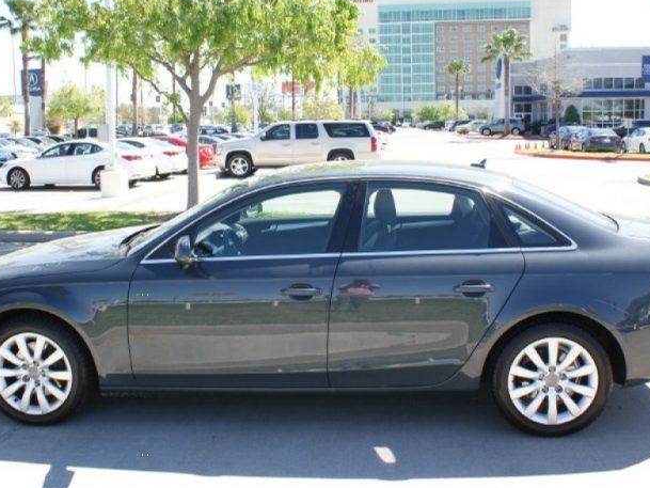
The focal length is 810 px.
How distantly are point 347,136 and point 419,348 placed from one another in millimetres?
22117

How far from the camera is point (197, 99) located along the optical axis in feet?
47.9

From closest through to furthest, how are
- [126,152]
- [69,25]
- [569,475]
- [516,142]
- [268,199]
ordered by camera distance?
[569,475], [268,199], [69,25], [126,152], [516,142]

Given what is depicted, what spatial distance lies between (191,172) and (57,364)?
9860 millimetres

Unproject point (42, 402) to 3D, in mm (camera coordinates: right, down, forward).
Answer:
(-1691, 945, 4919)

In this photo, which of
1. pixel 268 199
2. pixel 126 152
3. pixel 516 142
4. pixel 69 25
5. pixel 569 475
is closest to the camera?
pixel 569 475

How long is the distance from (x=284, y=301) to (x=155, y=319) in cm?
77

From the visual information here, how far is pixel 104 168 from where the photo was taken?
22.9 metres

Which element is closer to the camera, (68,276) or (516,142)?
(68,276)

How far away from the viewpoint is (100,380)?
4.88 meters

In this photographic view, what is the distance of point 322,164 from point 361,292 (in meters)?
1.26

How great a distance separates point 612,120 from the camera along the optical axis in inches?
2674

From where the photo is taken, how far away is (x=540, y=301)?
4556 millimetres

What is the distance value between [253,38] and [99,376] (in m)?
9.17

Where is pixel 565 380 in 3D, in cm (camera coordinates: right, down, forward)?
(138, 78, 462)

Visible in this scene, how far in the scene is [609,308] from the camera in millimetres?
4567

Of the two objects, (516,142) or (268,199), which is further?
(516,142)

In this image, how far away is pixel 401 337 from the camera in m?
4.64

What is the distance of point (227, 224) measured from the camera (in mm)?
5048

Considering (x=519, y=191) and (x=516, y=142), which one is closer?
(x=519, y=191)

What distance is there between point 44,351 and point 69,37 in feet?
33.2

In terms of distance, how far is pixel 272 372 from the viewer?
15.5 feet

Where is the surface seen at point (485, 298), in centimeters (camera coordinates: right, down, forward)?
(91, 31, 458)
